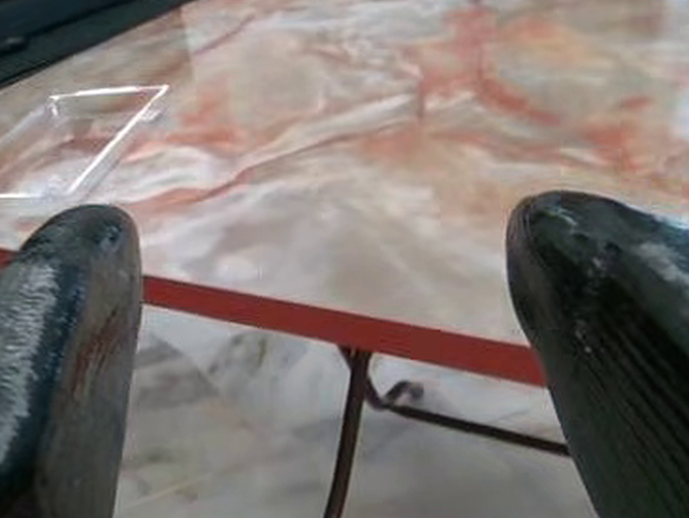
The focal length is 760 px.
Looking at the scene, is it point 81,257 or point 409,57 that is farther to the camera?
point 409,57

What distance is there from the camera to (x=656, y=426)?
0.231 ft

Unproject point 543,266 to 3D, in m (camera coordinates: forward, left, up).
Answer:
(0.090, -0.022, -0.001)

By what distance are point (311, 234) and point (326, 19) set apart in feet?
1.45

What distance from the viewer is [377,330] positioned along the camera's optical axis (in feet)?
0.99

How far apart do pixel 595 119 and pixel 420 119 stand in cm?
10.0

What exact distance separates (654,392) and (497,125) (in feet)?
1.34

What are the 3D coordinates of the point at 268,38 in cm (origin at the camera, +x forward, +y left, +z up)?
(70.9, 7.2, 20.2)

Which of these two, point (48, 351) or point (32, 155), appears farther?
point (32, 155)

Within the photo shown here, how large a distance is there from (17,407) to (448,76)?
52.7 cm

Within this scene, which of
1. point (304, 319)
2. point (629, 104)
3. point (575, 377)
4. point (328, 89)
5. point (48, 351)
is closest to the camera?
point (48, 351)

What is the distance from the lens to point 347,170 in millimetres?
425

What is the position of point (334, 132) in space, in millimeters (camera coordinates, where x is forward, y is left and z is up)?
(479, 8, 78)

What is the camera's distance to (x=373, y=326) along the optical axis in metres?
0.30

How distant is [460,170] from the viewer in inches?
16.34

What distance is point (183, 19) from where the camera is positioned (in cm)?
83.1

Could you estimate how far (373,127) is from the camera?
47.9cm

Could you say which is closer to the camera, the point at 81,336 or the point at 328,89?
the point at 81,336

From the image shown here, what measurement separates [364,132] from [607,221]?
0.40 m

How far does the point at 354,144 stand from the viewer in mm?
460

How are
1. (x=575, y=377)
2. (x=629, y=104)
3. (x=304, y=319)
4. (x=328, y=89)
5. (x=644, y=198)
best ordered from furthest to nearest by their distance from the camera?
(x=328, y=89) → (x=629, y=104) → (x=644, y=198) → (x=304, y=319) → (x=575, y=377)

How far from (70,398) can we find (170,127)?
0.48 metres

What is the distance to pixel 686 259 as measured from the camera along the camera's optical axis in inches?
2.94
